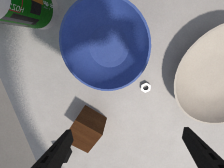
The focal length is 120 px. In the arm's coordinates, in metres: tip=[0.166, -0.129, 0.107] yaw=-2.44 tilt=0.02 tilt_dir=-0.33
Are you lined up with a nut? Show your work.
Nut: pixel (146, 89)
Spot straight below the gripper: (126, 86)
Gap right in the picture ~ 0.036 m
Gap up in the picture ~ -0.007 m
Picture right, in the arm's axes = (cos(yaw), sin(yaw)) = (cos(-2.44), sin(-2.44)) = (-0.764, -0.645)
Picture up, in the arm's axes = (-sin(yaw), cos(yaw)) = (0.645, -0.764)
Move = gap right * picture right + gap up * picture up = 0.036 * (-0.764, -0.645) + (-0.007) * (0.645, -0.764) = (-0.032, -0.018) m
New position = tip + move = (0.166, -0.129) + (-0.032, -0.018) = (0.134, -0.147) m
Distance to move = sqrt((-0.032)**2 + (-0.018)**2) = 0.037 m
Lined up (within 0.02 m)? 0.037 >= 0.02, so no
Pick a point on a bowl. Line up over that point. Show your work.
Bowl: pixel (104, 43)
Spot straight below the gripper: (126, 86)
Gap right in the picture ~ -0.033 m
Gap up in the picture ~ 0.075 m
Picture right, in the arm's axes = (cos(yaw), sin(yaw)) = (cos(-2.44), sin(-2.44)) = (-0.764, -0.645)
Picture up, in the arm's axes = (-sin(yaw), cos(yaw)) = (0.645, -0.764)
Move = gap right * picture right + gap up * picture up = -0.033 * (-0.764, -0.645) + 0.075 * (0.645, -0.764) = (0.074, -0.036) m
New position = tip + move = (0.166, -0.129) + (0.074, -0.036) = (0.240, -0.165) m
Distance to move = sqrt(0.074**2 + (-0.036)**2) = 0.082 m
Lined up already (within 0.02 m)? 0.082 >= 0.02, so no
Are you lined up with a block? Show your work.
Block: pixel (87, 129)
Spot straight below the gripper: (126, 86)
Gap right in the picture ~ -0.066 m
Gap up in the picture ~ -0.055 m
Picture right, in the arm's axes = (cos(yaw), sin(yaw)) = (cos(-2.44), sin(-2.44)) = (-0.764, -0.645)
Picture up, in the arm's axes = (-sin(yaw), cos(yaw)) = (0.645, -0.764)
Move = gap right * picture right + gap up * picture up = -0.066 * (-0.764, -0.645) + (-0.055) * (0.645, -0.764) = (0.015, 0.085) m
New position = tip + move = (0.166, -0.129) + (0.015, 0.085) = (0.181, -0.044) m
Distance to move = sqrt(0.015**2 + 0.085**2) = 0.086 m
Lined up (within 0.02 m)? 0.086 >= 0.02, so no
